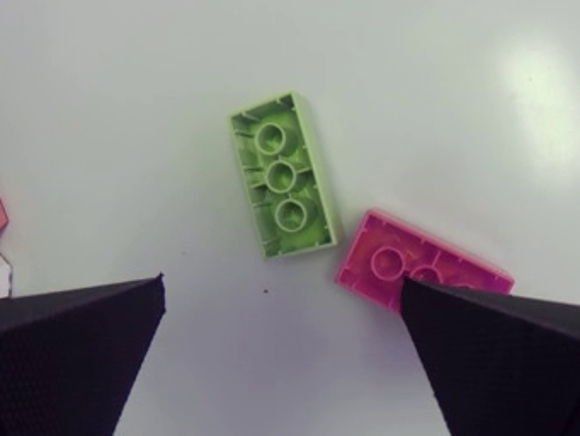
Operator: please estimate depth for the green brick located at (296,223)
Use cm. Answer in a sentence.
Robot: Relative to the camera, the green brick located at (296,223) sits at a depth of 15.8 centimetres.
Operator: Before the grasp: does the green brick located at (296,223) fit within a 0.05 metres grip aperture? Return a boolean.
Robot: true
